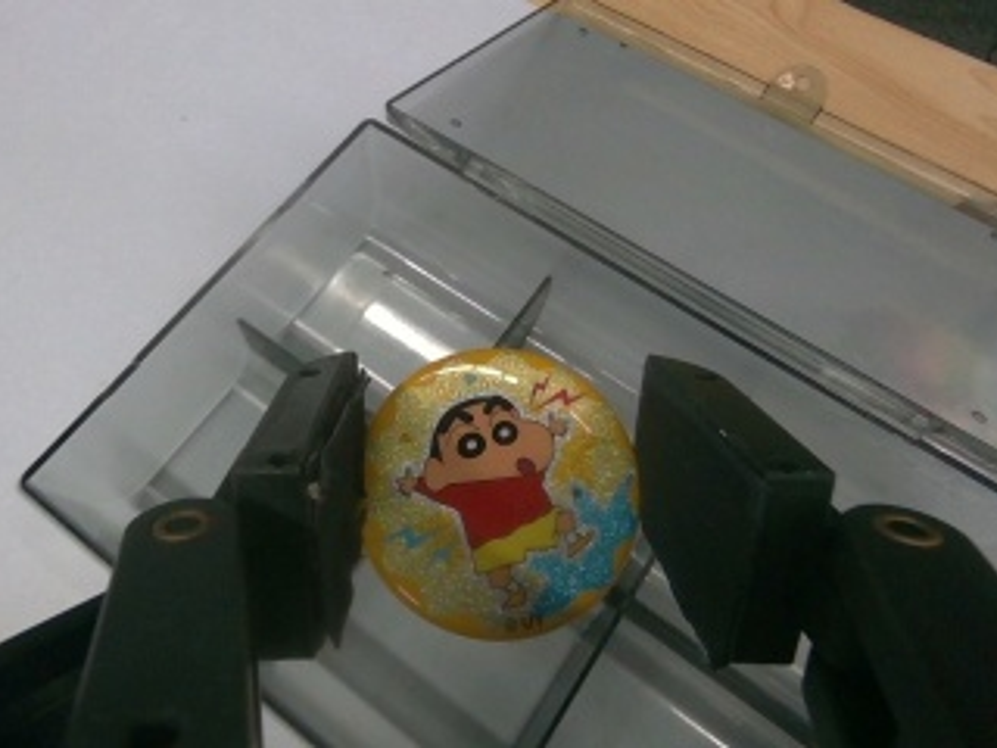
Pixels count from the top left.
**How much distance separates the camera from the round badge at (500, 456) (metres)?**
0.087 metres

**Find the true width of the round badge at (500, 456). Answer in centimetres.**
3.4 centimetres

